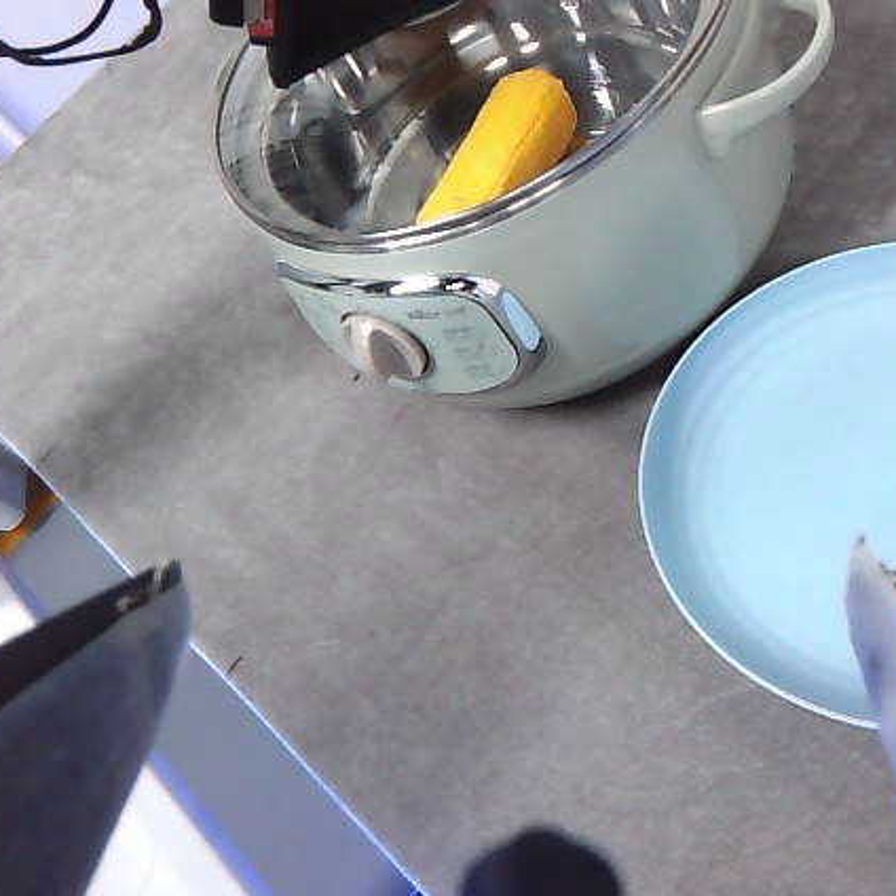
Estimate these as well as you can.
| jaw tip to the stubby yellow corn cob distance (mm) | 334 |
